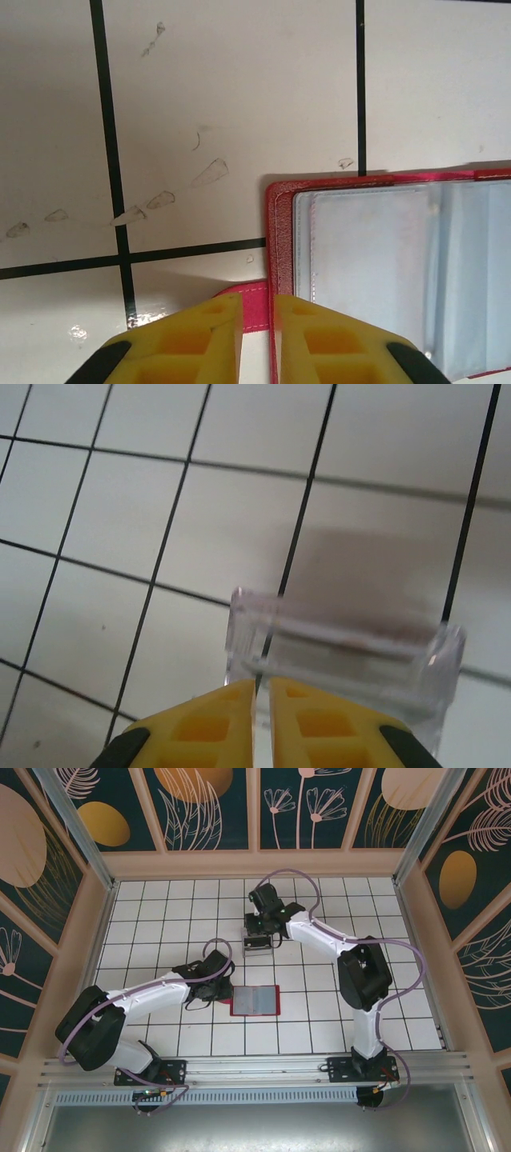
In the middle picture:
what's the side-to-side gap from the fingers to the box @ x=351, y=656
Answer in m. 0.057 meters right
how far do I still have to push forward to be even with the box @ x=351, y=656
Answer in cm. 8.6 centimeters
